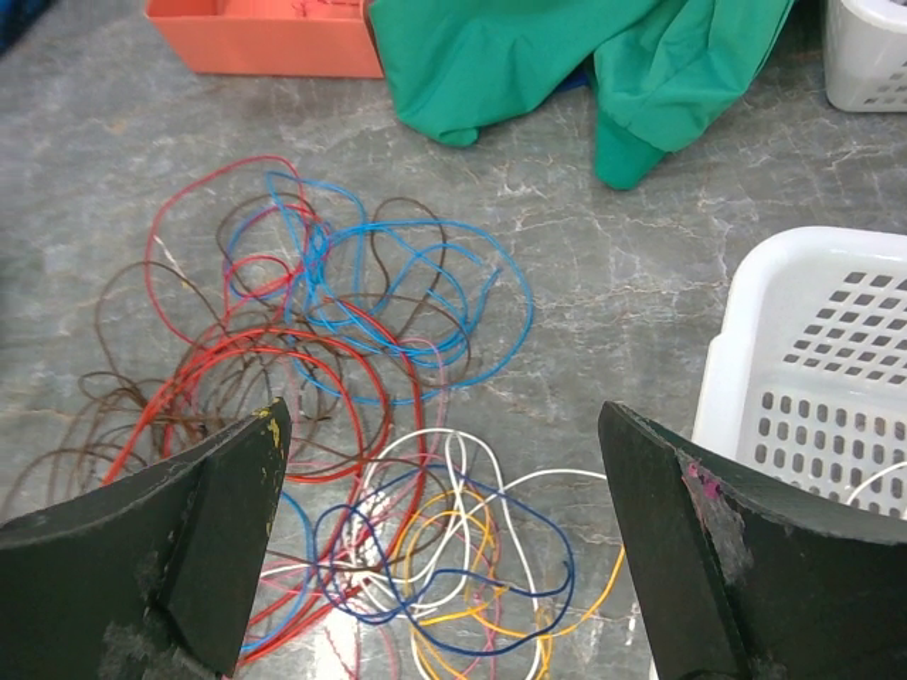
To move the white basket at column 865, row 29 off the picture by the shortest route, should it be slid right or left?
right
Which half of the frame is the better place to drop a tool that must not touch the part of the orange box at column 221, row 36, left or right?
right
